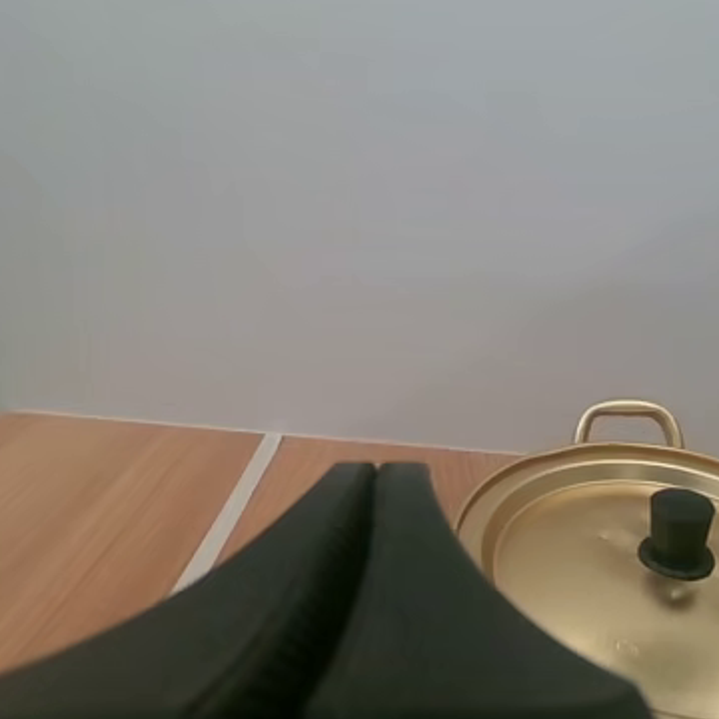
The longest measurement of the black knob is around 31 mm.
